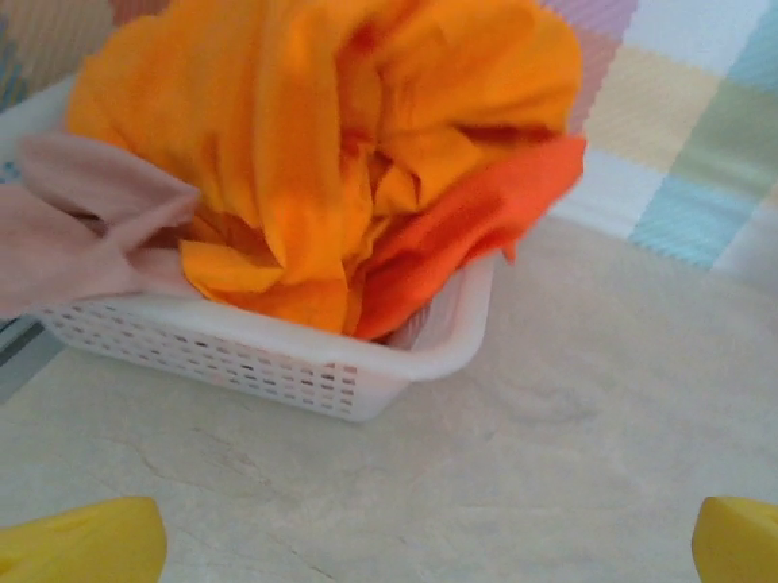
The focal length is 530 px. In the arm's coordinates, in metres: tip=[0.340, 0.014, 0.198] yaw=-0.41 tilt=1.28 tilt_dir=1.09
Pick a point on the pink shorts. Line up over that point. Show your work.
Pink shorts: pixel (81, 230)
Going straight down, the gripper lands: below the image
Offset right in the image ≈ -0.132 m
Offset up in the image ≈ 0.145 m
Image right, in the arm's axes = (cos(yaw), sin(yaw)) = (cos(-0.41), sin(-0.41)) = (0.917, -0.399)
Image up, in the arm's axes = (-sin(yaw), cos(yaw)) = (0.399, 0.917)
Move = offset right × image right + offset up × image up = -0.132 × (0.917, -0.399) + 0.145 × (0.399, 0.917) = (-0.063, 0.186) m
Goal = tip + move = (0.340, 0.014) + (-0.063, 0.186) = (0.277, 0.200) m
Length of the move = √((-0.063)² + 0.186²) = 0.196 m
Already lined up (within 0.02 m)? 0.196 ≥ 0.02, so no
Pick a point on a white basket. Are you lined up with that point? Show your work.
White basket: pixel (338, 378)
Going straight down, the gripper lands: below the image
Offset right in the image ≈ -0.016 m
Offset up in the image ≈ 0.126 m
Image right, in the arm's axes = (cos(yaw), sin(yaw)) = (cos(-0.41), sin(-0.41)) = (0.917, -0.399)
Image up, in the arm's axes = (-sin(yaw), cos(yaw)) = (0.399, 0.917)
Move = offset right × image right + offset up × image up = -0.016 × (0.917, -0.399) + 0.126 × (0.399, 0.917) = (0.036, 0.122) m
Goal = tip + move = (0.340, 0.014) + (0.036, 0.122) = (0.376, 0.136) m
Length of the move = √(0.036² + 0.122²) = 0.127 m
Lined up (within 0.02 m)? 0.127 ≥ 0.02, so no
